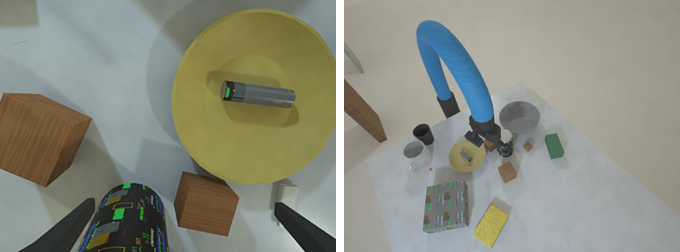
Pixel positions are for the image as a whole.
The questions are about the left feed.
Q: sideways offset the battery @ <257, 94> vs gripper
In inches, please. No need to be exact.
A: 3 in right.
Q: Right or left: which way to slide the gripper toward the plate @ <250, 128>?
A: Right.
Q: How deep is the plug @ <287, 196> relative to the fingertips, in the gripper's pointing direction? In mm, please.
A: Approx. 102 mm.
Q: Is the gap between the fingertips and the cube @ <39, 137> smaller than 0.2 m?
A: Yep.
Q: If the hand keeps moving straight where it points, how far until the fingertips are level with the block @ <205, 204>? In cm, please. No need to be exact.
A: Approx. 6 cm.
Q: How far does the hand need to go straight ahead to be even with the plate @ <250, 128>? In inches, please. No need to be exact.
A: Approx. 4 in.
